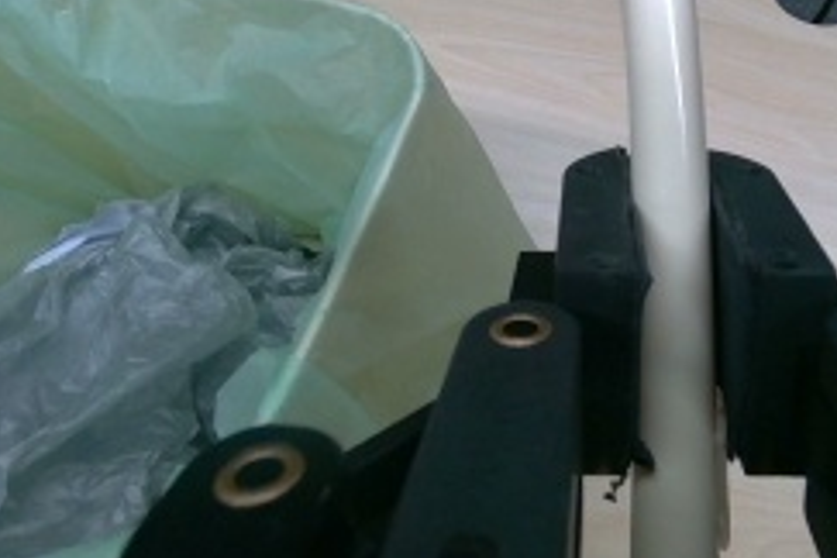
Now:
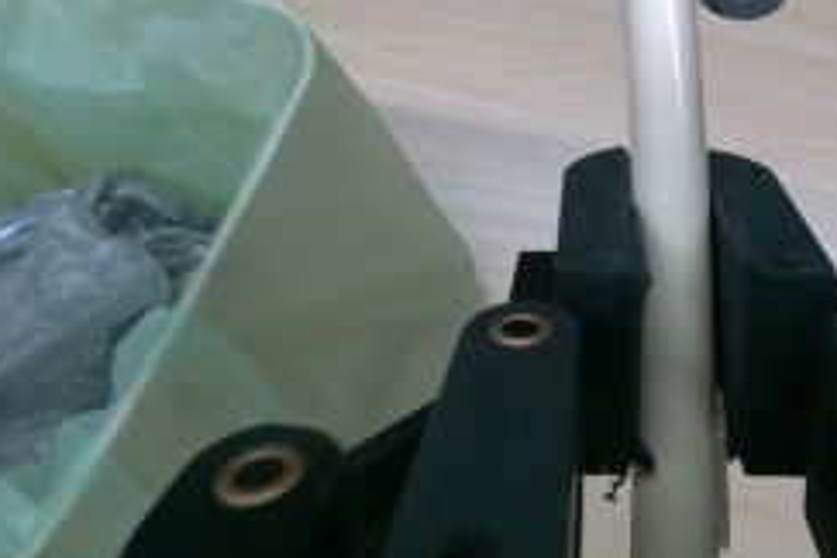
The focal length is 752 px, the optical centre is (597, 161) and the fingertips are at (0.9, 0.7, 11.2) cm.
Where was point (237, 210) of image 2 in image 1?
[351, 244]
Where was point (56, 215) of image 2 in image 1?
[138, 236]
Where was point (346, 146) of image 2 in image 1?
[450, 167]
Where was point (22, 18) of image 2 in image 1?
[101, 23]
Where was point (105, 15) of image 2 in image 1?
[188, 20]
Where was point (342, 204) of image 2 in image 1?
[444, 230]
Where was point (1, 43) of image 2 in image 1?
[80, 49]
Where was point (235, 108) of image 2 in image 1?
[332, 124]
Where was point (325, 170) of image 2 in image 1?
[433, 196]
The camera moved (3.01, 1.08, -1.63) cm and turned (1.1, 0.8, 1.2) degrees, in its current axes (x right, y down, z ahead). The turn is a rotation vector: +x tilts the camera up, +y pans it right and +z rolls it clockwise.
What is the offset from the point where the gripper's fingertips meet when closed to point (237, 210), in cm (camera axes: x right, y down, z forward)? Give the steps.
Same point in image 1: (351, 244)
Lens distortion: small
Without the rotation = (351, 244) rotated by (-1.1, -0.8, -1.2) degrees = (341, 264)
Disparity in x = 341 - 237 = 104 px
Pixels from centre = 341 - 597 = -256 px
Depth = (focal length · move right - pixels from centre · move ahead) / disparity = (752 · 3.01 - (-256) · (-1.63)) / 104 = (2263.52 - 417.28) / 104 = 1846.24 / 104 = 17.8 cm
Right of the camera = (x - centre x) · depth / focal length = (237 - 597) · 17.8 / 752 = -8.5 cm
Down from the camera = (y - centre y) · depth / focal length = (210 - 161) · 17.8 / 752 = 1.2 cm
From the fingertips = (right, down, depth) - fingertips = (-8.5, 1.2, 17.8) - (0.9, 0.7, 11.2) = (-9.4, 0.5, 6.6) cm
Is that point where the fingertips would close? no
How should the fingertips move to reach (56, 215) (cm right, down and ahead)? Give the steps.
Same point in image 1: (138, 236)
Lens distortion: small
Without the rotation = (138, 236) rotated by (-1.1, -0.8, -1.2) degrees = (124, 261)
Disparity in x = 124 - 56 = 68 px
Pixels from centre = 124 - 597 = -473 px
Depth = (focal length · move right - pixels from centre · move ahead) / disparity = (752 · 3.01 - (-473) · (-1.63)) / 68 = (2263.52 - 770.99) / 68 = 1492.53 / 68 = 21.9 cm
Right of the camera = (x - centre x) · depth / focal length = (56 - 597) · 21.9 / 752 = -15.8 cm
Down from the camera = (y - centre y) · depth / focal length = (215 - 161) · 21.9 / 752 = 1.6 cm
From the fingertips = (right, down, depth) - fingertips = (-15.8, 1.6, 21.9) - (0.9, 0.7, 11.2) = (-16.7, 0.9, 10.7) cm
Is that point where the fingertips would close? no
